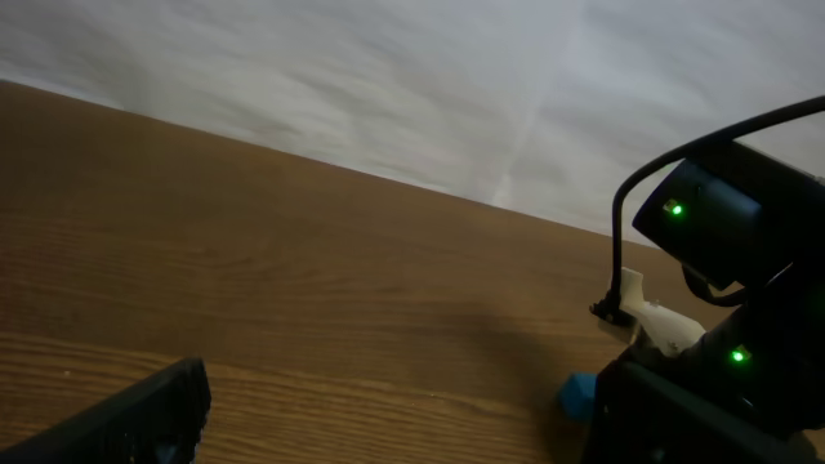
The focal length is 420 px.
**What's the approach-axis offset to the small blue cube from the fingertips in centimeters? Round it.**
Still 18 cm.

**how far left-right is the small blue cube relative to the hand
Report lengths in centimeters. Round it.**
From here, 13 cm right.

